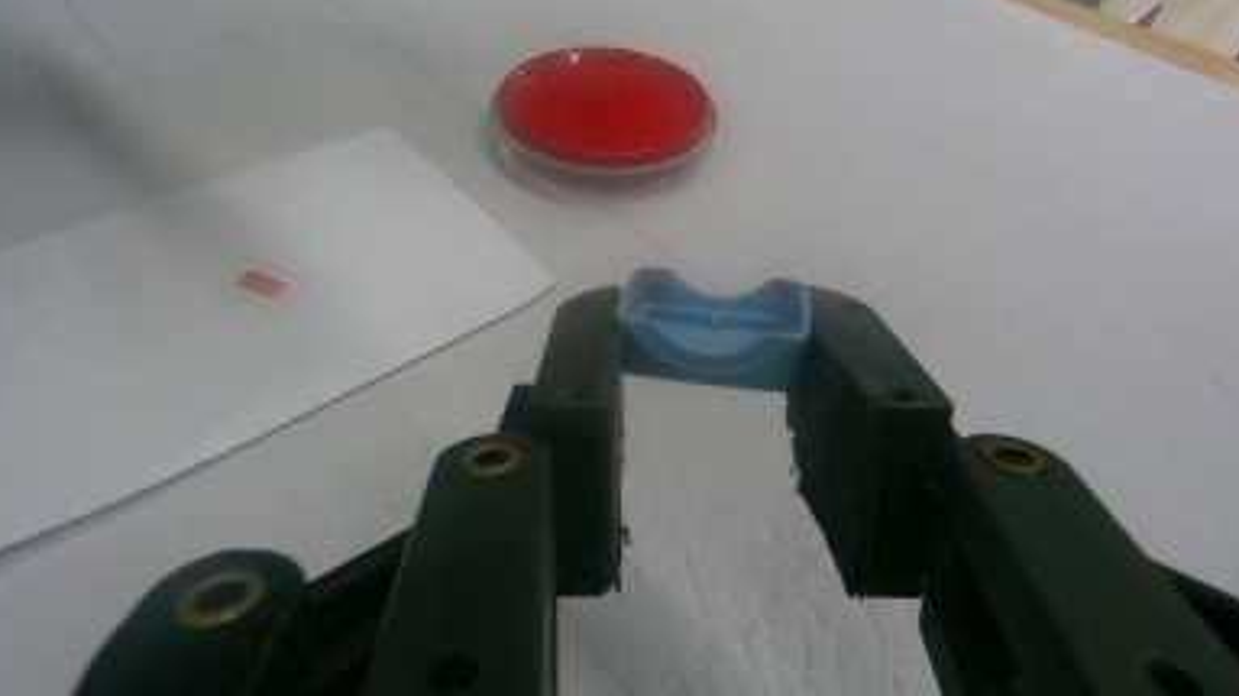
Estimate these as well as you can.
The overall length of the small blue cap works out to 1 inch.
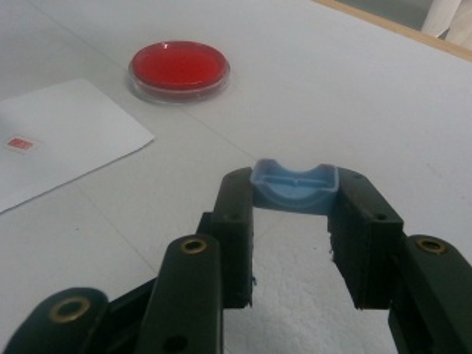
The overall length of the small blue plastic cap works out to 1 inch.
